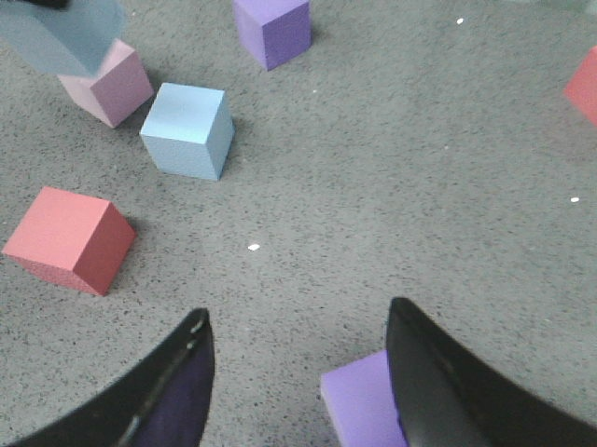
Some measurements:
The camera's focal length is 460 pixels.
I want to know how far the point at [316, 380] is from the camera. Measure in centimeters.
The camera sees the point at [316, 380] at a depth of 35 centimeters.

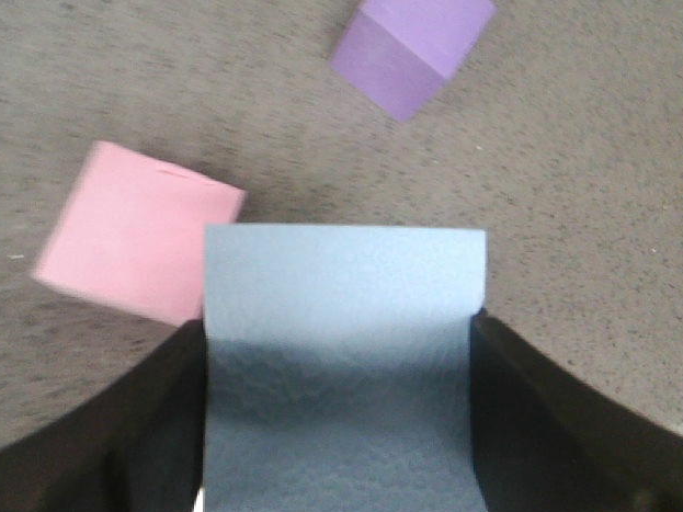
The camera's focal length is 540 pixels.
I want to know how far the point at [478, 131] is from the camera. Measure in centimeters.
The camera sees the point at [478, 131] at a depth of 35 centimeters.

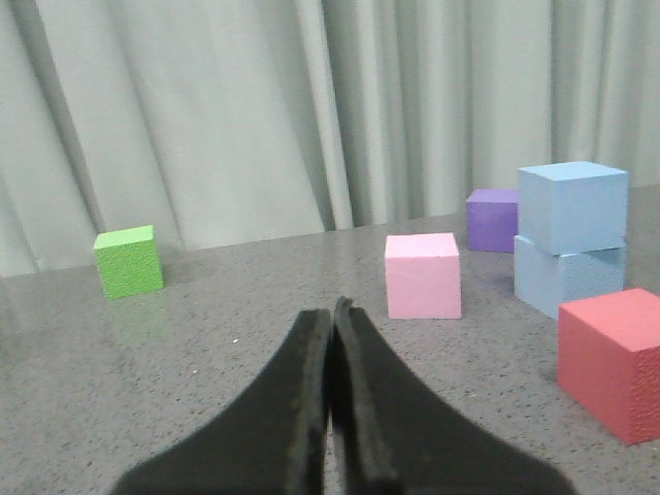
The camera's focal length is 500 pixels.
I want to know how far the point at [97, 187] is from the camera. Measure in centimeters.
The camera sees the point at [97, 187] at a depth of 64 centimeters.

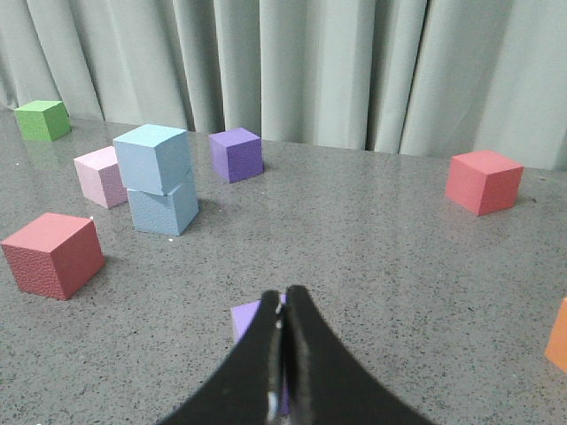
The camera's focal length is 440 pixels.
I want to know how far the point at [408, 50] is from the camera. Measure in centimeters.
The camera sees the point at [408, 50] at a depth of 66 centimeters.

